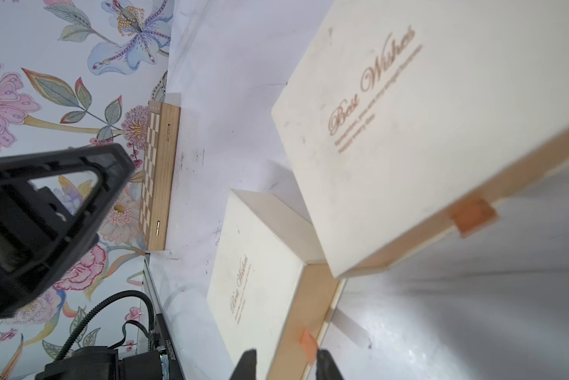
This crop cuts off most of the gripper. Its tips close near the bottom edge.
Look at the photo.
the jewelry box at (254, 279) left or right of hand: left
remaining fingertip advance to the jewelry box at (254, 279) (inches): 2.0
